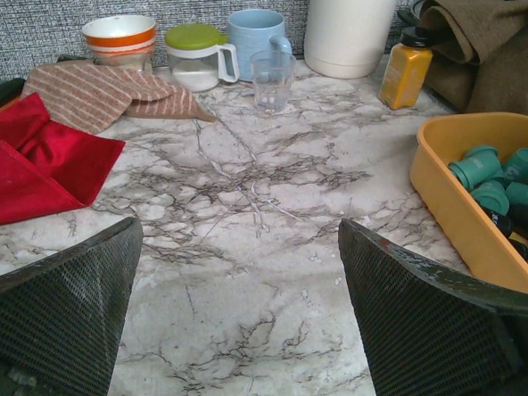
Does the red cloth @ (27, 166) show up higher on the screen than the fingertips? yes
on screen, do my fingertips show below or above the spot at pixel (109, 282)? above
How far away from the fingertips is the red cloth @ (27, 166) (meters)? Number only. 0.301
